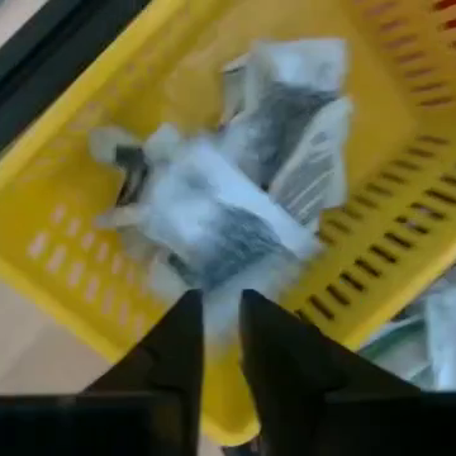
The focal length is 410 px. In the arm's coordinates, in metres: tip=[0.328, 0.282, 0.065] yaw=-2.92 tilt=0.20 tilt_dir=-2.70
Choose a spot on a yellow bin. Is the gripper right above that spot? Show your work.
Yellow bin: pixel (63, 241)
Where the gripper would land: (205, 282)
Error right in the image ≈ -0.041 m
Error up in the image ≈ 0.008 m
Image right, in the arm's axes = (cos(yaw), sin(yaw)) = (cos(-2.92), sin(-2.92)) = (-0.976, -0.220)
Image up, in the arm's axes = (-sin(yaw), cos(yaw)) = (0.220, -0.976)
Move = error right * image right + error up * image up = -0.041 * (-0.976, -0.220) + 0.008 * (0.220, -0.976) = (0.042, 0.001) m
Target = tip + move = (0.328, 0.282) + (0.042, 0.001) = (0.370, 0.283) m
Distance to move = sqrt(0.042^2 + 0.001^2) = 0.042 m
Lined up (within 0.02 m)? 0.042 >= 0.02, so no
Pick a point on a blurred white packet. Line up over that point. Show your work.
Blurred white packet: pixel (208, 228)
Where the gripper would land: (205, 282)
Error right in the image ≈ 0.002 m
Error up in the image ≈ 0.016 m
Image right, in the arm's axes = (cos(yaw), sin(yaw)) = (cos(-2.92), sin(-2.92)) = (-0.976, -0.220)
Image up, in the arm's axes = (-sin(yaw), cos(yaw)) = (0.220, -0.976)
Move = error right * image right + error up * image up = 0.002 * (-0.976, -0.220) + 0.016 * (0.220, -0.976) = (0.002, -0.016) m
Target = tip + move = (0.328, 0.282) + (0.002, -0.016) = (0.330, 0.266) m
Distance to move = sqrt(0.002^2 + (-0.016)^2) = 0.016 m
Lined up to begin with (within 0.02 m)? 0.016 < 0.02, so yes
